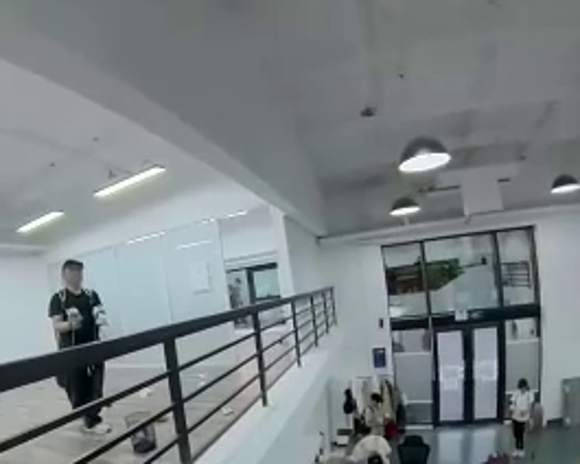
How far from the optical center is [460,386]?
265.55 inches

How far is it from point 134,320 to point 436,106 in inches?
230.05

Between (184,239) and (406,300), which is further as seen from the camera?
(406,300)

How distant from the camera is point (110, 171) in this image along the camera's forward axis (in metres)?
4.865

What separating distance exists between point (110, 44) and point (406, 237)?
6.774m

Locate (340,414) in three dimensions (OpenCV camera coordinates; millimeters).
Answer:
(1304, 4101, 6874)

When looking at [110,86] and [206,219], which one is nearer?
[110,86]

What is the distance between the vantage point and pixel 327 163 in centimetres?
625.0

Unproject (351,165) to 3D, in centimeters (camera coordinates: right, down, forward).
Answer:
(116.5, -126.9, 648.2)

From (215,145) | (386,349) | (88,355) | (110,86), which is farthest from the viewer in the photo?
(386,349)

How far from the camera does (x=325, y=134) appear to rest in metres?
5.332

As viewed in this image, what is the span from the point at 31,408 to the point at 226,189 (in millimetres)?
4200

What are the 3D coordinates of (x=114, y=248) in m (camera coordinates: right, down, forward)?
(-3.099, 0.200, 5.358)

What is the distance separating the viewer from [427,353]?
701.4cm

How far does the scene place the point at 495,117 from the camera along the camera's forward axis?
5124 mm

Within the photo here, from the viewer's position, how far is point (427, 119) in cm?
517.5

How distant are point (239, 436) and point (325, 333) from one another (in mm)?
4143

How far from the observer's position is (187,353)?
479.4 cm

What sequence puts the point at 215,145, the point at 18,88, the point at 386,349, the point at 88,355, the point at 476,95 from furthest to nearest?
the point at 386,349 → the point at 476,95 → the point at 18,88 → the point at 215,145 → the point at 88,355

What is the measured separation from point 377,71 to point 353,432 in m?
6.946

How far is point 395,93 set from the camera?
14.788 feet

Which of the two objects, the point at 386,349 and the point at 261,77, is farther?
the point at 386,349

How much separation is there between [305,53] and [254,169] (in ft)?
5.409
